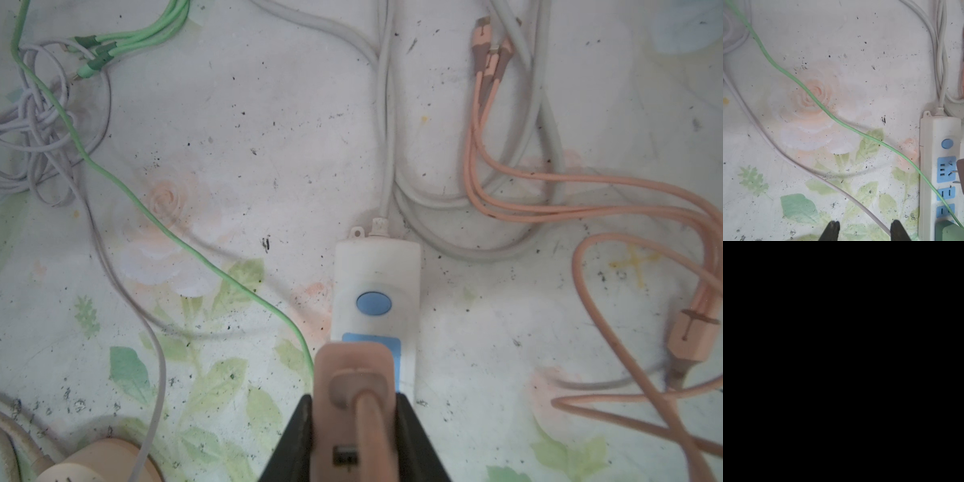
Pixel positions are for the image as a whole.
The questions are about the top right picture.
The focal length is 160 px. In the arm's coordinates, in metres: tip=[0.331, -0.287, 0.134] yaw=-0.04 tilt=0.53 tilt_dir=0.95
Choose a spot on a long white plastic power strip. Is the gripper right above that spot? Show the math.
Long white plastic power strip: at (939, 130)
Where the gripper would land: (834, 178)
Gap right in the image ≈ 0.138 m
Gap up in the image ≈ 0.058 m
Image right, in the arm's axes = (cos(yaw), sin(yaw)) = (cos(-0.04), sin(-0.04)) = (0.999, -0.040)
Image up, in the arm's axes = (-sin(yaw), cos(yaw)) = (0.040, 0.999)
Move = gap right * image right + gap up * image up = 0.138 * (0.999, -0.040) + 0.058 * (0.040, 0.999) = (0.140, 0.052) m
Target = tip + move = (0.331, -0.287) + (0.140, 0.052) = (0.471, -0.235) m
Length of the move = sqrt(0.140^2 + 0.052^2) = 0.149 m
Lined up (within 0.02 m)? 0.149 >= 0.02, so no
